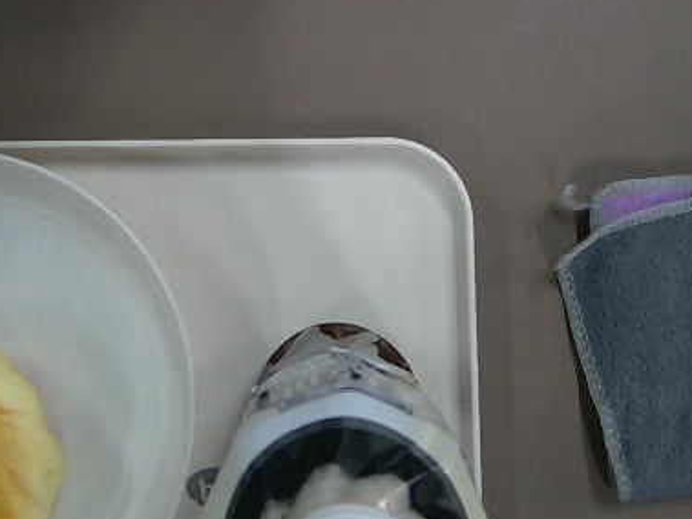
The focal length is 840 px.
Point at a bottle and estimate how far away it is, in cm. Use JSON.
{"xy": [344, 488], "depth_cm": 20.1}
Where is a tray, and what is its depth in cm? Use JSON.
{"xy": [271, 234], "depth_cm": 35.5}
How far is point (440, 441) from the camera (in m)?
0.216
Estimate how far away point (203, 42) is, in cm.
36.6
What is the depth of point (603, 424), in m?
0.336
